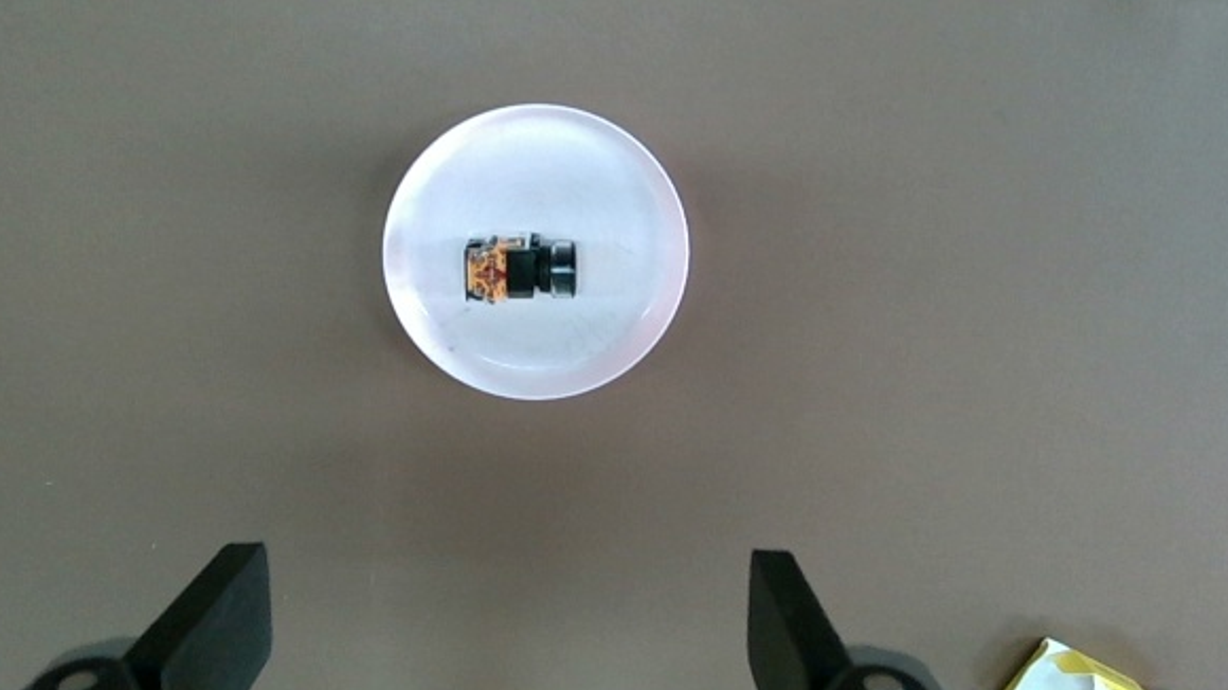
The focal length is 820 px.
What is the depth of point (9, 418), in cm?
51.6
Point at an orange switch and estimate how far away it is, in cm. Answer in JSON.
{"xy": [521, 269], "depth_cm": 47.9}
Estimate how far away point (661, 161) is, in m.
0.50
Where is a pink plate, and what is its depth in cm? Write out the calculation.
Position in the image: (587, 356)
Endpoints: (382, 251), (689, 251)
Apparent size = 689 - 382 = 307 px
Actual size: about 18.4 cm
Distance = focal length * actual size / apparent size = 820 * 18.4 / 307 = 49.1 cm
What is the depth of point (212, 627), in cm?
12.6
